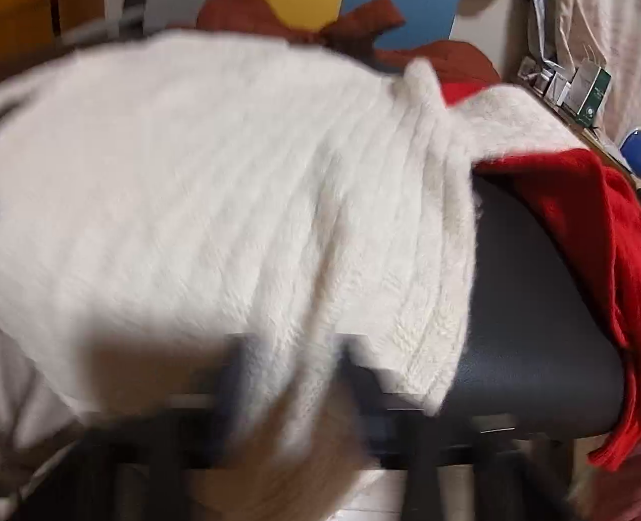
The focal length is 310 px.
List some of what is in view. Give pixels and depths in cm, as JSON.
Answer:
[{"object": "dark bench", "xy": [542, 310], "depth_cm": 16.7}]

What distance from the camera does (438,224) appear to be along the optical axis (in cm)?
18.3

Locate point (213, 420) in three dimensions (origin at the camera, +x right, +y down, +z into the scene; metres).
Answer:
(-0.029, 0.046, 0.075)

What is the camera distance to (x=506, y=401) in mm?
125

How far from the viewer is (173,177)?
16.4cm

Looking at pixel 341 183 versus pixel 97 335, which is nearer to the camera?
pixel 97 335

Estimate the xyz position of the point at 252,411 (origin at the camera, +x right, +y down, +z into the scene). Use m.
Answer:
(-0.025, 0.059, 0.108)

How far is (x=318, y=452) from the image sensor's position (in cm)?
10.1

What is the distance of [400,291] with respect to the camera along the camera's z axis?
147 millimetres

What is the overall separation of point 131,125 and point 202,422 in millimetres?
221

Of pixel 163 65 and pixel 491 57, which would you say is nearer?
pixel 163 65

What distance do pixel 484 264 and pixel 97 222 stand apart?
0.756ft

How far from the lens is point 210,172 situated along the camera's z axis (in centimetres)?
17.2

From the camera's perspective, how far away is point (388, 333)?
135mm

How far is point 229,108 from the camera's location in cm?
22.8

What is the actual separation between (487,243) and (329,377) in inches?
5.81

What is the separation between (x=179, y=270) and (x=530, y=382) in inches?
7.57
